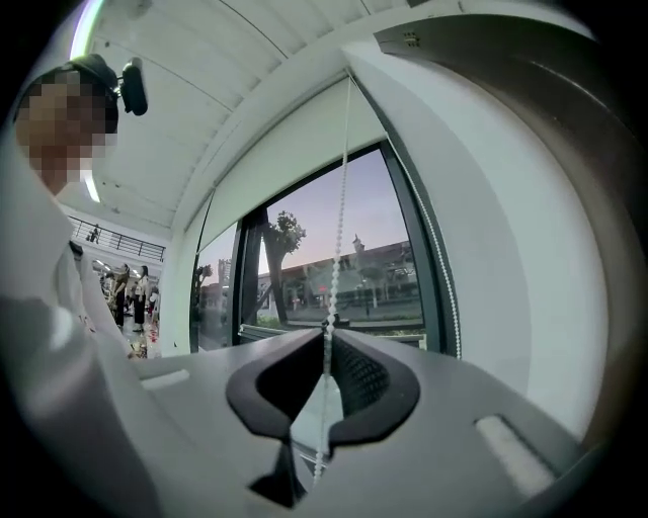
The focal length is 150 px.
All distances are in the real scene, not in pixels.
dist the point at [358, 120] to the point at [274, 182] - 47.0 centimeters
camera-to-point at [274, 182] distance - 68.8 centimeters
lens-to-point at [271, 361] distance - 6.1 centimeters
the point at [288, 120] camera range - 83.4 centimeters
